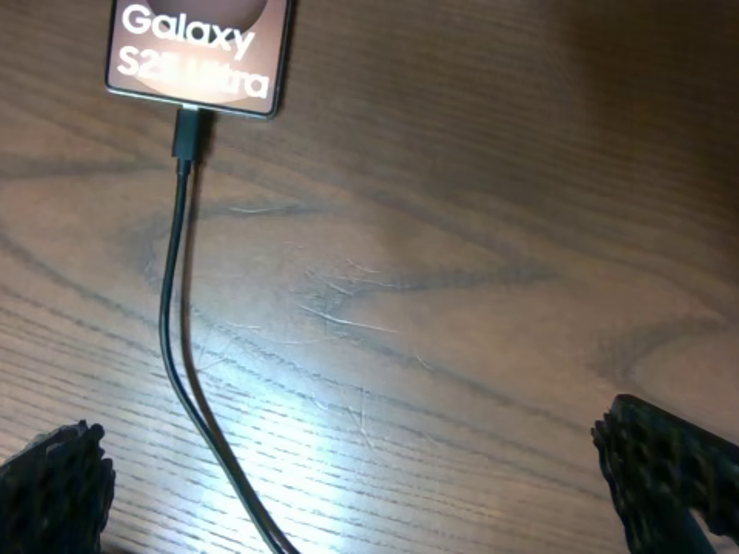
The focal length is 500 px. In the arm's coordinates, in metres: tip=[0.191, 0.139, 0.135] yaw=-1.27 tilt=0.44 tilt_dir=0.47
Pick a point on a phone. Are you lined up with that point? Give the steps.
Phone: pixel (194, 48)
Going straight down, the gripper lands at: (360, 348)
Offset right in the image ≈ -0.078 m
Offset up in the image ≈ 0.140 m
Image right, in the arm's axes = (cos(yaw), sin(yaw)) = (cos(-1.27), sin(-1.27)) = (0.296, -0.955)
Image up, in the arm's axes = (-sin(yaw), cos(yaw)) = (0.955, 0.296)
Move = offset right * image right + offset up * image up = -0.078 * (0.296, -0.955) + 0.140 * (0.955, 0.296) = (0.111, 0.116) m
New position = tip + move = (0.191, 0.139) + (0.111, 0.116) = (0.302, 0.255) m
Distance to move = sqrt(0.111^2 + 0.116^2) = 0.161 m
Lined up (within 0.02 m)? 0.161 >= 0.02, so no
